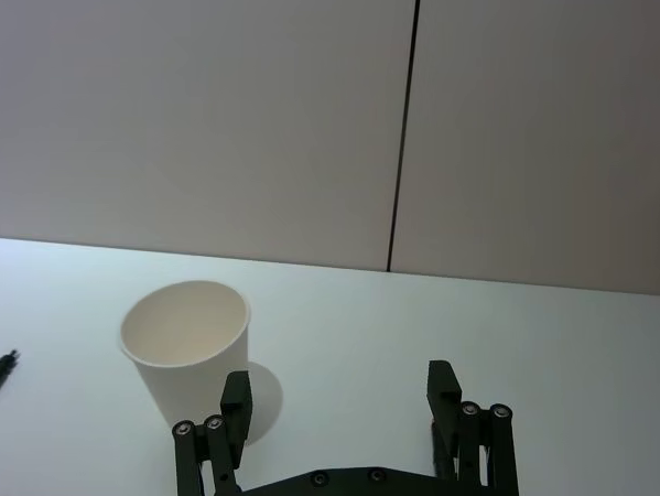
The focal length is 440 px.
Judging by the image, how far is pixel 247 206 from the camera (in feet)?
1.649

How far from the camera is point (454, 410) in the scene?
15.0cm

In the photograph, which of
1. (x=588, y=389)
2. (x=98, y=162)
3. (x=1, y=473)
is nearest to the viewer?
(x=1, y=473)

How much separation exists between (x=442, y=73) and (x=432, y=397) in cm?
31.8

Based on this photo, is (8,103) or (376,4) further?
(8,103)

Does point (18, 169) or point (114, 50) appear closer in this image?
point (114, 50)

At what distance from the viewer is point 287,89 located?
0.419 m

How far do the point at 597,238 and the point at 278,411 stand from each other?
1.227 feet

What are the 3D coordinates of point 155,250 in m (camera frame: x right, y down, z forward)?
(-0.225, 0.004, 0.559)

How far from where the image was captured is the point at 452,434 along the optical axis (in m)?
0.144

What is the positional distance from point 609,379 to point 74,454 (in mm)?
468

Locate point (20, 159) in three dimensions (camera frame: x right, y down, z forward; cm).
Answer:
(-36.7, -10.5, 51.0)

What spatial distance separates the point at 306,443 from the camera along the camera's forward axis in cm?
34.9

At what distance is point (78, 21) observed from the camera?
409 millimetres

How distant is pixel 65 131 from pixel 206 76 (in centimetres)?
18.8

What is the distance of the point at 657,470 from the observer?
33.5 centimetres

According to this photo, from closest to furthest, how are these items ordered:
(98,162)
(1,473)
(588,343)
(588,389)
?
1. (1,473)
2. (588,389)
3. (588,343)
4. (98,162)

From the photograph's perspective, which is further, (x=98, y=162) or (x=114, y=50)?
(x=98, y=162)

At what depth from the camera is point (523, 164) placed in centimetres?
42.6

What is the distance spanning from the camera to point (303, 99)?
0.421 meters

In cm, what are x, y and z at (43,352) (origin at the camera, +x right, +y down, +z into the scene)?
(-27.8, 10.1, 41.6)

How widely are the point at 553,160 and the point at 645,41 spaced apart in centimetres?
11.4

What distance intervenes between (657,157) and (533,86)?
13.9 centimetres
